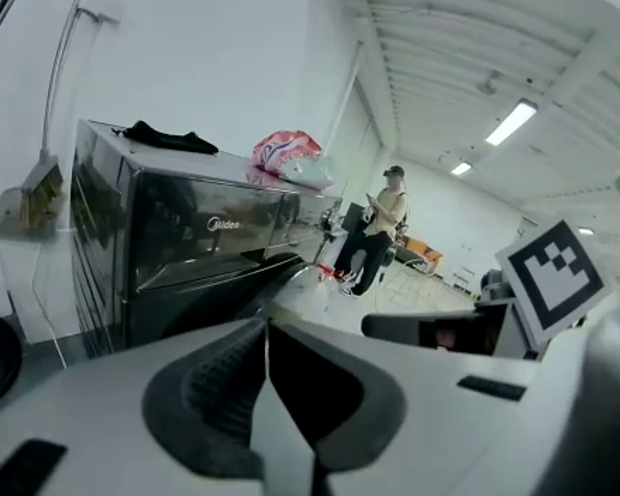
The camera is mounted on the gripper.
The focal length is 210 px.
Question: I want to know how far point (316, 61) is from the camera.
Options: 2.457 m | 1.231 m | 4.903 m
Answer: 1.231 m

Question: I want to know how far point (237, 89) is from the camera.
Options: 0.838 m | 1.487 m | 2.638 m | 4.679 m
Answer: 0.838 m

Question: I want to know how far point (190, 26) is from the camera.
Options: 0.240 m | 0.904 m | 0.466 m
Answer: 0.466 m

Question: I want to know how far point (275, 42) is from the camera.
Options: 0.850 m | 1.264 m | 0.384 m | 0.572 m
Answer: 0.850 m

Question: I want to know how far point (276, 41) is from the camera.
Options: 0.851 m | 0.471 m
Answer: 0.851 m

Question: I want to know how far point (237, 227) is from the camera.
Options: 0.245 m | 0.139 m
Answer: 0.245 m

